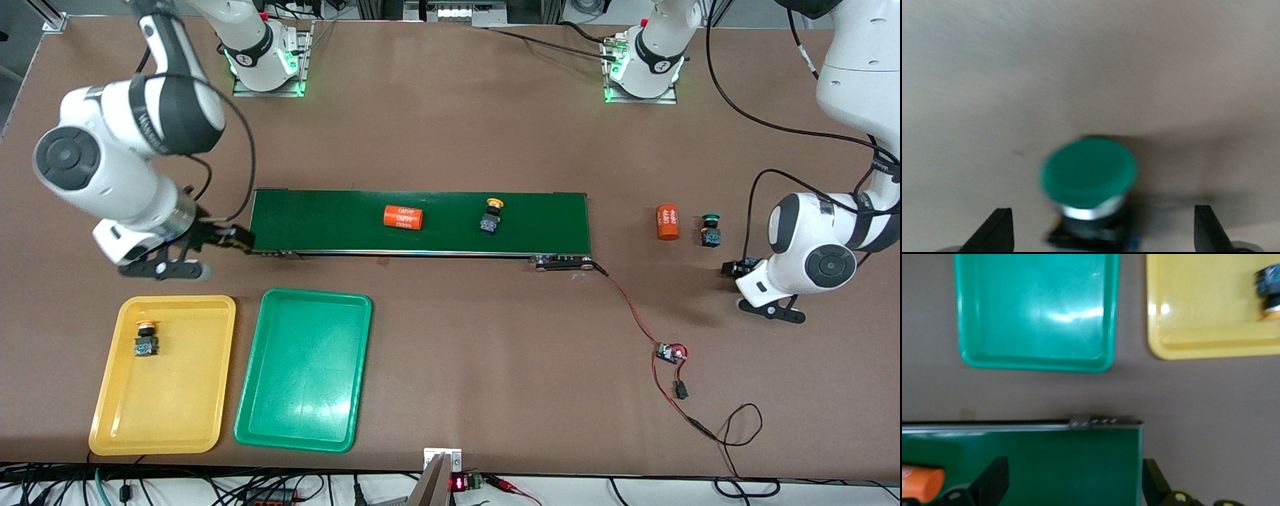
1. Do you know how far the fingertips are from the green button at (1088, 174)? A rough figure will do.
Looks like 54 mm.
